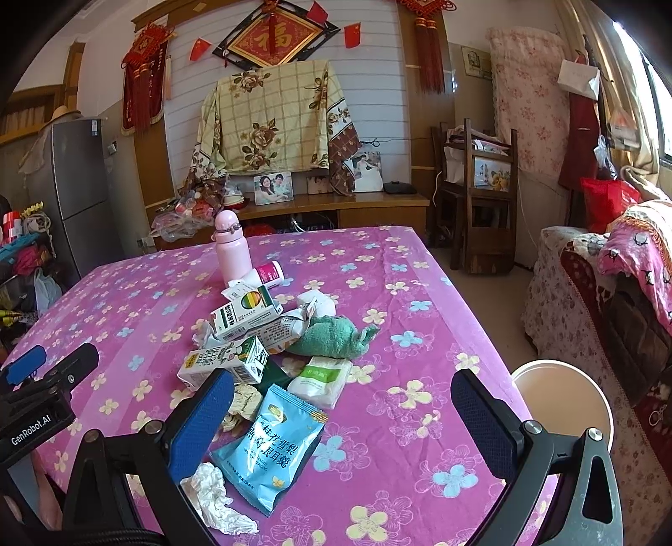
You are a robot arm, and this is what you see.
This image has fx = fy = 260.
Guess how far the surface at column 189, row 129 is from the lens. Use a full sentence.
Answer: Looking through the camera, the surface at column 189, row 129 is about 1.345 meters away.
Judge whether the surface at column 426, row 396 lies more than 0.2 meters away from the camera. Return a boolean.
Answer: true
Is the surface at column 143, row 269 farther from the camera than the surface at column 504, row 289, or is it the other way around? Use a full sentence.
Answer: Out of the surface at column 143, row 269 and the surface at column 504, row 289, the one further from the camera is the surface at column 504, row 289.
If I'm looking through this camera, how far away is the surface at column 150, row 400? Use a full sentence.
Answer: Looking through the camera, the surface at column 150, row 400 is about 0.277 meters away.
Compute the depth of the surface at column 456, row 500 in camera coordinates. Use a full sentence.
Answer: The camera depth at the surface at column 456, row 500 is 0.165 meters.
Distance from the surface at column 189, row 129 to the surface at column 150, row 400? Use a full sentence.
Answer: From the surface at column 150, row 400 to the surface at column 189, row 129 it is 1.912 meters.
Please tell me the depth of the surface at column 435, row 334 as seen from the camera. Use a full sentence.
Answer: The surface at column 435, row 334 appears at a camera distance of 0.369 meters.
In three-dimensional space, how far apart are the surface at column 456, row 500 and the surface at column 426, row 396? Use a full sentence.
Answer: In the real scene, the surface at column 456, row 500 and the surface at column 426, row 396 are separated by 0.133 meters, point to point.
